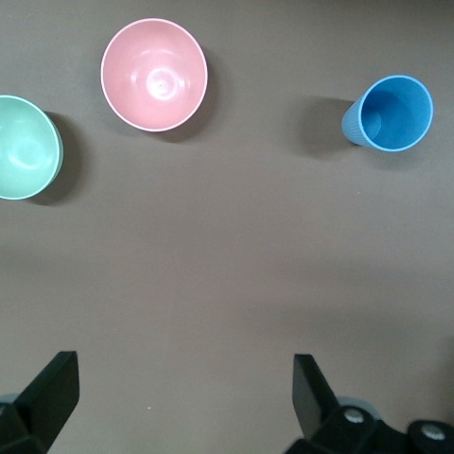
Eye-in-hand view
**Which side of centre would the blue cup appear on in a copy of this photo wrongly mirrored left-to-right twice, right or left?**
right

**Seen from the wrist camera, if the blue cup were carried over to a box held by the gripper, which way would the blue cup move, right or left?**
left

